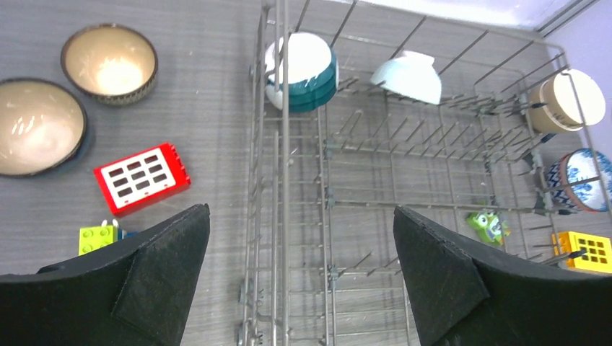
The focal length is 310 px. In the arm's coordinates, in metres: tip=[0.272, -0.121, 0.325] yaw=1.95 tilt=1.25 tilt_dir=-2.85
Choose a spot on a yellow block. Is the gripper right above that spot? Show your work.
Yellow block: at (98, 236)
Where the gripper would land: (240, 266)
Error right in the image ≈ -0.161 m
Error up in the image ≈ 0.021 m
Image right, in the arm's axes = (cos(yaw), sin(yaw)) = (cos(1.95), sin(1.95)) = (-0.370, 0.929)
Image up, in the arm's axes = (-sin(yaw), cos(yaw)) = (-0.929, -0.370)
Move = error right * image right + error up * image up = -0.161 * (-0.370, 0.929) + 0.021 * (-0.929, -0.370) = (0.040, -0.157) m
Goal = tip + move = (0.272, -0.121) + (0.040, -0.157) = (0.312, -0.278) m
Distance to move = sqrt(0.040^2 + (-0.157)^2) = 0.162 m
Lined up (within 0.02 m)? 0.162 >= 0.02, so no
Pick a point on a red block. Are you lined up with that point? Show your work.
Red block: at (143, 178)
Where the gripper would land: (240, 266)
Error right in the image ≈ -0.135 m
Error up in the image ≈ 0.101 m
Image right, in the arm's axes = (cos(yaw), sin(yaw)) = (cos(1.95), sin(1.95)) = (-0.370, 0.929)
Image up, in the arm's axes = (-sin(yaw), cos(yaw)) = (-0.929, -0.370)
Move = error right * image right + error up * image up = -0.135 * (-0.370, 0.929) + 0.101 * (-0.929, -0.370) = (-0.044, -0.163) m
Goal = tip + move = (0.272, -0.121) + (-0.044, -0.163) = (0.228, -0.284) m
Distance to move = sqrt((-0.044)^2 + (-0.163)^2) = 0.169 m
Lined up (within 0.02 m)? 0.169 >= 0.02, so no
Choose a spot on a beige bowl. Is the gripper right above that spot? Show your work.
Beige bowl: at (109, 55)
Where the gripper would land: (240, 266)
Error right in the image ≈ -0.209 m
Error up in the image ≈ 0.277 m
Image right, in the arm's axes = (cos(yaw), sin(yaw)) = (cos(1.95), sin(1.95)) = (-0.370, 0.929)
Image up, in the arm's axes = (-sin(yaw), cos(yaw)) = (-0.929, -0.370)
Move = error right * image right + error up * image up = -0.209 * (-0.370, 0.929) + 0.277 * (-0.929, -0.370) = (-0.180, -0.297) m
Goal = tip + move = (0.272, -0.121) + (-0.180, -0.297) = (0.092, -0.418) m
Distance to move = sqrt((-0.180)^2 + (-0.297)^2) = 0.347 m
Lined up (within 0.02 m)? 0.347 >= 0.02, so no
